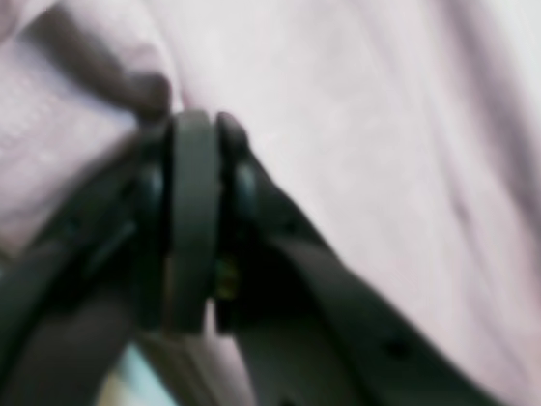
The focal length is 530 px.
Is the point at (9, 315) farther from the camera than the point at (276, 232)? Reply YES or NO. NO.
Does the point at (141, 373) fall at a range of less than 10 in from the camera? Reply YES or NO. YES.
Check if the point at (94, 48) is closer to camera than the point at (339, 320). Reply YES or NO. NO.
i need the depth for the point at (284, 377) About 3.3 in.
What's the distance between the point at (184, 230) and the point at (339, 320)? About 1.5 in.
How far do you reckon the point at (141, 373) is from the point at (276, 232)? About 3.6 in.
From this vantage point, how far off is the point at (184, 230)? About 3.8 in.
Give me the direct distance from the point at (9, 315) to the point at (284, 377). About 1.7 in.
